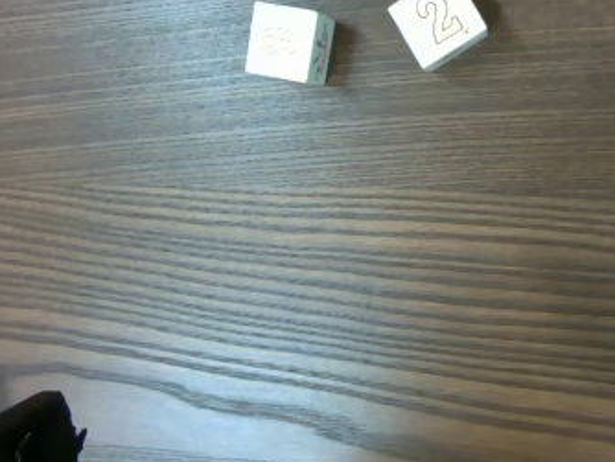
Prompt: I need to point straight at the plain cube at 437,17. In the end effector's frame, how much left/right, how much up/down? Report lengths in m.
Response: Move the gripper 0.028 m to the right and 0.037 m up.

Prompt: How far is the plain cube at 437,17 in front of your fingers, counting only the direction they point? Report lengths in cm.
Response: 17.9 cm ahead.

